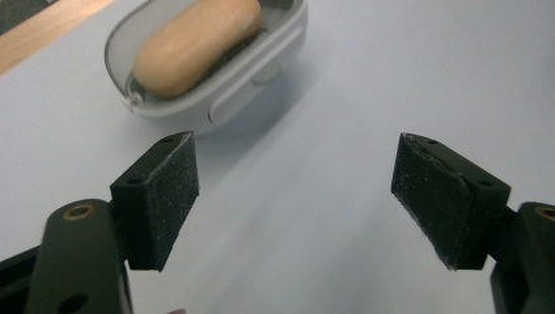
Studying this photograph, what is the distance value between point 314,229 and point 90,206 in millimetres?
138

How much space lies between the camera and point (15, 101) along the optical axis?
0.693 feet

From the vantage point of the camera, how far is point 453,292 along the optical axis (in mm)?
173

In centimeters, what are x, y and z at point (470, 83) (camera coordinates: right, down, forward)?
(15.5, -6.0, 22.7)

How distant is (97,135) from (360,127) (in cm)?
19.1

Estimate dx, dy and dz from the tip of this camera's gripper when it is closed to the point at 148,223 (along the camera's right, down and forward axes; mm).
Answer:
(-37, 21, -36)

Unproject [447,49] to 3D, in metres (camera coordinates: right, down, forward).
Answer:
(0.143, -0.091, 0.238)

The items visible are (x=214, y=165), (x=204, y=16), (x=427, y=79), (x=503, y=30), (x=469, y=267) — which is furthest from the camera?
(x=503, y=30)

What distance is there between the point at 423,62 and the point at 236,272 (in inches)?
8.53

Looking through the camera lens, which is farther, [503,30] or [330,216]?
[503,30]

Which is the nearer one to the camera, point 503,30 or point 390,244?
point 390,244

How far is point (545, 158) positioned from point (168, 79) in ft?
0.87

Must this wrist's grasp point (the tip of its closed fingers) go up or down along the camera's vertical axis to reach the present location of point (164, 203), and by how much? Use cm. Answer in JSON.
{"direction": "down", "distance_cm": 1.8}

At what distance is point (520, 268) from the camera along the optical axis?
6.4 cm

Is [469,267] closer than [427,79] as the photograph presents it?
Yes

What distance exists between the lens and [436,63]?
23.2 cm

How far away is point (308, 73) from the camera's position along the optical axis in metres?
0.23

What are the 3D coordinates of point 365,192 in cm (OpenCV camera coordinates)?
(6.0, 2.4, 19.3)

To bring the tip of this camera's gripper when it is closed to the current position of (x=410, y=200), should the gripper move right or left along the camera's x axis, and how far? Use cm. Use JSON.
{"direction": "right", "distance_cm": 4.0}

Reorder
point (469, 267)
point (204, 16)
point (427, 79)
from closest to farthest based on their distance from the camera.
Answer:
point (469, 267)
point (204, 16)
point (427, 79)

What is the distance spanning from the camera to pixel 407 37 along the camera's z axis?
0.24 m

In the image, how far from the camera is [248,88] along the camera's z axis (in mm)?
179

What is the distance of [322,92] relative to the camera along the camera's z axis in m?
0.22

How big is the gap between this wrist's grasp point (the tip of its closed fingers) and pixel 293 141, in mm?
98

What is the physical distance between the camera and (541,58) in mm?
239

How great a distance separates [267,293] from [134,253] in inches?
4.59

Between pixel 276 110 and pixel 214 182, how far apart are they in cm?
7.0
